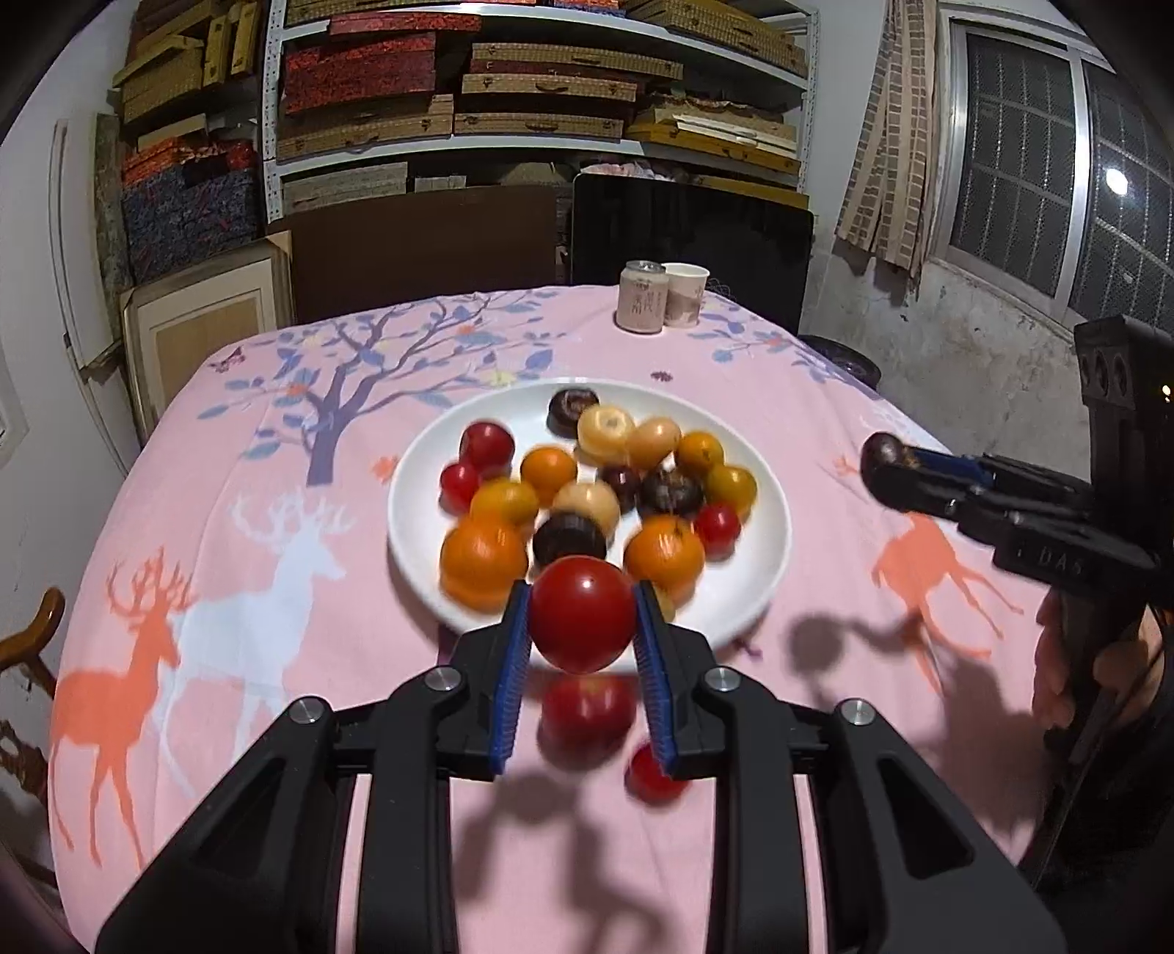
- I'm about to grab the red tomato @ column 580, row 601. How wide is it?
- roughly 26 mm
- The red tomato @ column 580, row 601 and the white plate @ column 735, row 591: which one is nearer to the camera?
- the red tomato
